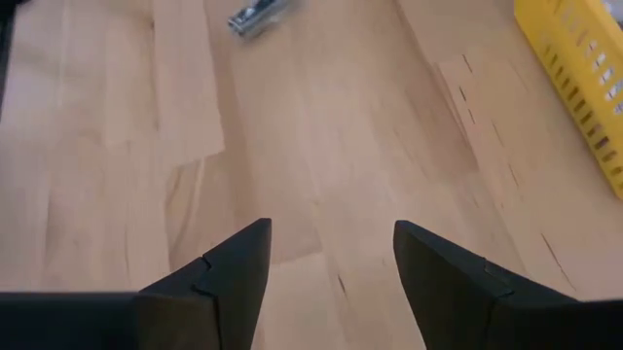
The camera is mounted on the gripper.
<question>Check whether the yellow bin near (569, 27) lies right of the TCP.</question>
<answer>yes</answer>
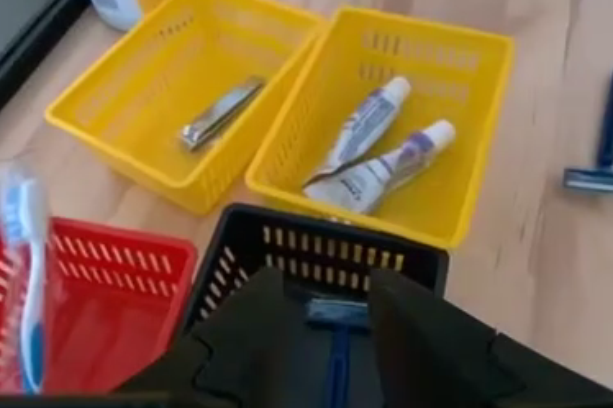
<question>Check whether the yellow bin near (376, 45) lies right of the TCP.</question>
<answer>yes</answer>
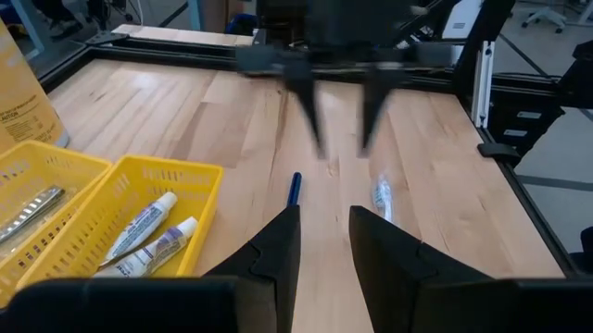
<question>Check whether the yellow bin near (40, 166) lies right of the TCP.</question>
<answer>no</answer>
